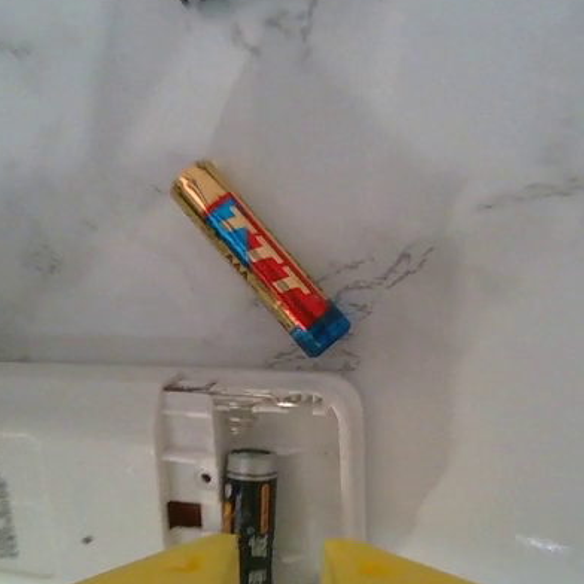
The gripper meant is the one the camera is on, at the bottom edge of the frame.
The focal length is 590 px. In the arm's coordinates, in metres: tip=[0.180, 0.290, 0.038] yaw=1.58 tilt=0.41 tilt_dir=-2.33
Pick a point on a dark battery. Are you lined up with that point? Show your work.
Dark battery: pixel (252, 468)
Where the gripper would land: (310, 515)
Error right in the image ≈ -0.010 m
Error up in the image ≈ 0.009 m
Image right, in the arm's axes = (cos(yaw), sin(yaw)) = (cos(1.58), sin(1.58)) = (-0.009, 1.000)
Image up, in the arm's axes = (-sin(yaw), cos(yaw)) = (-1.000, -0.009)
Move = error right · image right + error up · image up = -0.010 · (-0.009, 1.000) + 0.009 · (-1.000, -0.009) = (-0.009, -0.010) m
Target = tip + move = (0.180, 0.290) + (-0.009, -0.010) = (0.171, 0.280) m
Distance to move = √((-0.009)² + (-0.010)²) = 0.013 m
Lined up (within 0.02 m)? 0.013 < 0.02, so yes
